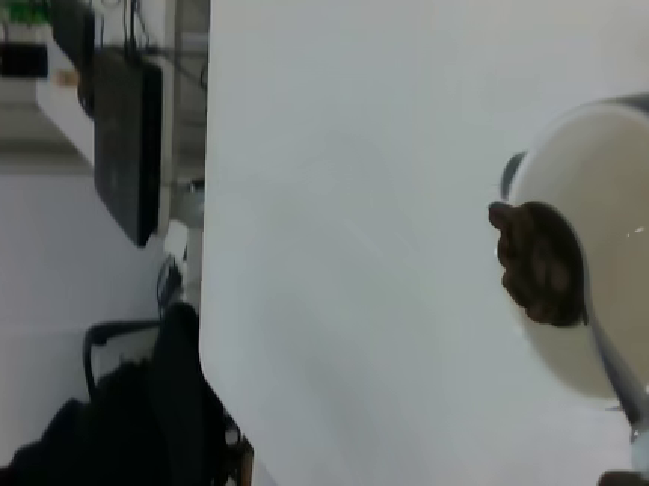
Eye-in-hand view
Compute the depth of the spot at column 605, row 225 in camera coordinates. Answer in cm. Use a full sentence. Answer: In this image, the depth of the spot at column 605, row 225 is roughly 24 centimeters.
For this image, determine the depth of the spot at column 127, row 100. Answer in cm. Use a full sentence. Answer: The z-distance from the camera to the spot at column 127, row 100 is 139 centimeters.
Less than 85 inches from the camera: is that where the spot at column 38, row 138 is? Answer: No
